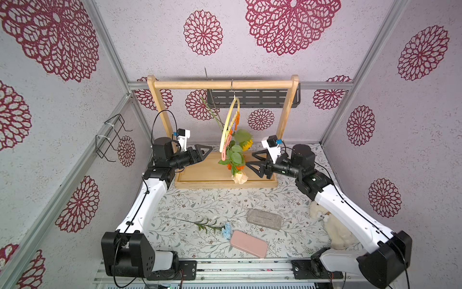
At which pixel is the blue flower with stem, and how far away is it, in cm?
(226, 227), 82.2 cm
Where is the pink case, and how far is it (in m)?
(251, 244), 0.807 m
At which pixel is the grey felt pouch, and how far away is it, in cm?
(268, 220), 86.7 cm
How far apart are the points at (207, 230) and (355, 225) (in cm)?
61.7
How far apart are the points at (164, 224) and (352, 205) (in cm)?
79.5
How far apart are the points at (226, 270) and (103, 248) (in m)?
0.53
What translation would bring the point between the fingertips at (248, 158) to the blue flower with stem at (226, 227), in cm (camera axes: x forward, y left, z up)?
13.3, 8.8, -31.7
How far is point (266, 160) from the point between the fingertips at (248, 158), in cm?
9.1
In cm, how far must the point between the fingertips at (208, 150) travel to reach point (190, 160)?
10.2
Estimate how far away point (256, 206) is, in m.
0.95
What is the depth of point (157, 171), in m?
0.58
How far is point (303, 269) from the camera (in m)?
0.75
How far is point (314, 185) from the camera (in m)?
0.53
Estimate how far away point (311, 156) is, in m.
0.53
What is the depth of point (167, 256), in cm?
62.8
